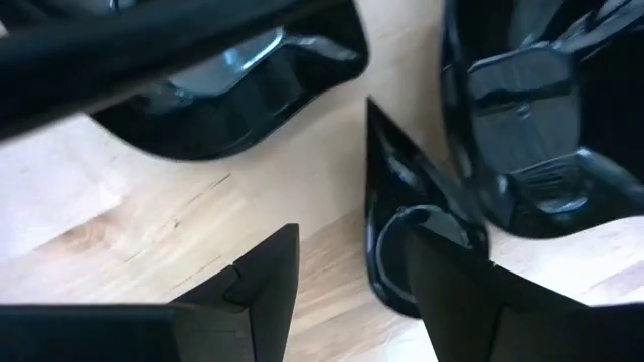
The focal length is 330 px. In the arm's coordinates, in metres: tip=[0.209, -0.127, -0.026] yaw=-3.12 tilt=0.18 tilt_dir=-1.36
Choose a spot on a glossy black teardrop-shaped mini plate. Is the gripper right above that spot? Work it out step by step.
Glossy black teardrop-shaped mini plate: pixel (415, 196)
Spot straight below the gripper: (351, 222)
Offset right in the picture ≈ 0.022 m
Offset up in the picture ≈ 0.013 m
Picture right, in the arm's axes = (cos(yaw), sin(yaw)) = (cos(-3.12), sin(-3.12)) = (-1.000, -0.022)
Picture up, in the arm's axes = (-sin(yaw), cos(yaw)) = (0.022, -1.000)
Move = offset right · picture right + offset up · picture up = 0.022 · (-1.000, -0.022) + 0.013 · (0.022, -1.000) = (-0.022, -0.013) m
Target = tip + move = (0.209, -0.127) + (-0.022, -0.013) = (0.187, -0.140) m
Length of the move = √((-0.022)² + (-0.013)²) = 0.026 m
Lined up (within 0.02 m)? 0.026 ≥ 0.02, so no
